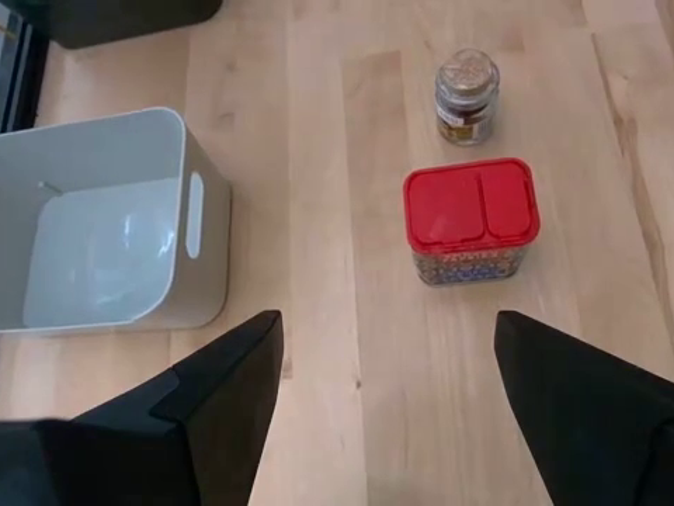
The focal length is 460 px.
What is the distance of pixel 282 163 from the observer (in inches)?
14.06

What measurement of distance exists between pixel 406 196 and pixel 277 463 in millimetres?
189

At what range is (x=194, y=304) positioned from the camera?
11.48 inches

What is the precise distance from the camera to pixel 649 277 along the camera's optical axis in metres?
0.27

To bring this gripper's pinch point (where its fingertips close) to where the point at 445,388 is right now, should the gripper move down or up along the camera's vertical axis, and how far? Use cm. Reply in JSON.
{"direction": "down", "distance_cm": 6.5}

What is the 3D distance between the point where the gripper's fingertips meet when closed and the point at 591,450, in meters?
0.05

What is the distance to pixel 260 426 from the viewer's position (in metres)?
0.09

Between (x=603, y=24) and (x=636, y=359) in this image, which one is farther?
(x=603, y=24)

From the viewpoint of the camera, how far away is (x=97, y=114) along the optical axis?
0.42m

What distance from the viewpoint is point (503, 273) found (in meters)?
0.28

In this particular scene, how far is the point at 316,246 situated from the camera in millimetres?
330

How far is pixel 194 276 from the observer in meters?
0.28

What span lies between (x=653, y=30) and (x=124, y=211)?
425 mm

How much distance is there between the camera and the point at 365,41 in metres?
0.37

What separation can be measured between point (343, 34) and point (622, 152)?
9.21 inches

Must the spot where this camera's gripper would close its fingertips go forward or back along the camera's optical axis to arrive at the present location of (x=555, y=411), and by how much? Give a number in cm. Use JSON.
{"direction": "back", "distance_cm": 2.8}

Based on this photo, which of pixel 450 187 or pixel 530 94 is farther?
pixel 530 94

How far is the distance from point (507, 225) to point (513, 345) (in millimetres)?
137

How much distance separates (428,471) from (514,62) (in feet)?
0.96

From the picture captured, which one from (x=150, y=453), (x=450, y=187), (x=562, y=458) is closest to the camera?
(x=150, y=453)

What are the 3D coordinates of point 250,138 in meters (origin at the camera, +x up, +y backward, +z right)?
(0.093, -0.371, -0.070)

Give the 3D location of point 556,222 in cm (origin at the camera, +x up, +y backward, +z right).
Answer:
(2.0, -29.5, 14.5)

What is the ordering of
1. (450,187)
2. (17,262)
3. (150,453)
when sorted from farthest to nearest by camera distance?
(17,262) > (450,187) > (150,453)

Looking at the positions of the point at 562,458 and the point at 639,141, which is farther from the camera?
the point at 639,141

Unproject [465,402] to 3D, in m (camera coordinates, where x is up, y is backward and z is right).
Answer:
(-0.092, -0.276, 0.079)

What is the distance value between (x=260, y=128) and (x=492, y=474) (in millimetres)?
298

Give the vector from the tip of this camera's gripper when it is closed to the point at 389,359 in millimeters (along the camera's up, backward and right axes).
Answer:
(-49, -185, 21)
